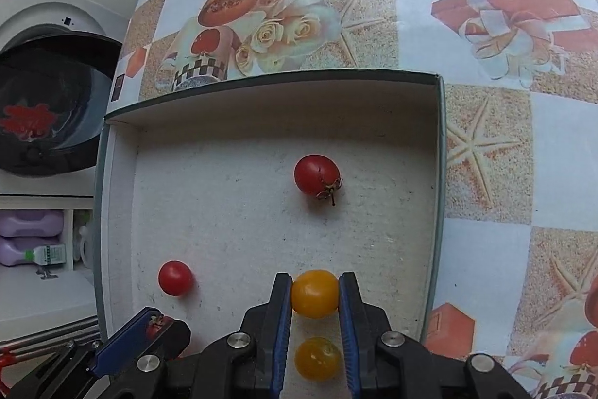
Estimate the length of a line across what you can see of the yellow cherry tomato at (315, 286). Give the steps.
Physical size ~ 2.1 cm
Edge pixels: (315, 269), (315, 319)
Apparent size = 319 - 269 = 50 px
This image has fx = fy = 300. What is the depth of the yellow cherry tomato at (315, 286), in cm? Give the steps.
Depth = focal length * physical size / apparent size = 300 * 2.1 / 50 = 12.6 cm
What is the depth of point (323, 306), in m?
0.115
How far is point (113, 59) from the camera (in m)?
0.384
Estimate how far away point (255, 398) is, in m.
0.066
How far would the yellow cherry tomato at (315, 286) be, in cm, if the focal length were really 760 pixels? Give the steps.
Depth = focal length * physical size / apparent size = 760 * 2.1 / 50 = 31.9 cm
